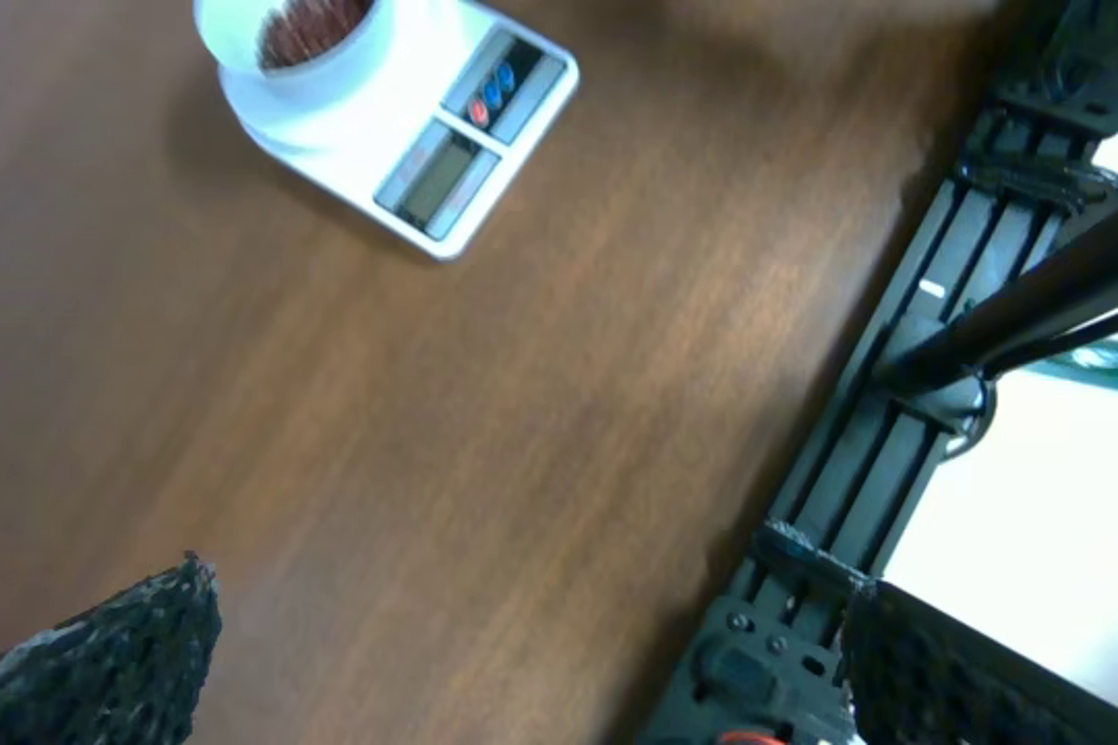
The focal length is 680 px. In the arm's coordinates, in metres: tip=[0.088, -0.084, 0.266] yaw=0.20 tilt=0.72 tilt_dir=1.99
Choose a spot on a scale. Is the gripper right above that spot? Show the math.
Scale: at (408, 121)
Where the gripper would land: (635, 560)
Gap right in the picture: about -0.134 m
Gap up in the picture: about 0.265 m
Picture right, in the arm's axes = (cos(yaw), sin(yaw)) = (cos(0.20), sin(0.20)) = (0.980, 0.199)
Picture up, in the arm's axes = (-sin(yaw), cos(yaw)) = (-0.199, 0.980)
Move = gap right * picture right + gap up * picture up = -0.134 * (0.980, 0.199) + 0.265 * (-0.199, 0.980) = (-0.184, 0.233) m
Goal = tip + move = (0.088, -0.084) + (-0.184, 0.233) = (-0.096, 0.149) m
Distance to move = sqrt((-0.184)^2 + 0.233^2) = 0.297 m
Lined up (within 0.02 m)? 0.297 >= 0.02, so no
